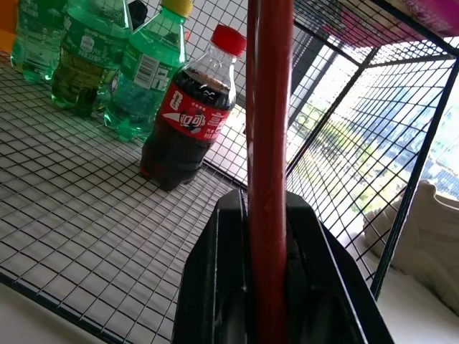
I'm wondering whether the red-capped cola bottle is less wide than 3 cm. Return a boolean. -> false
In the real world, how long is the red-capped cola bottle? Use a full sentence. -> The real-world length of the red-capped cola bottle comes to approximately 14.8 cm.
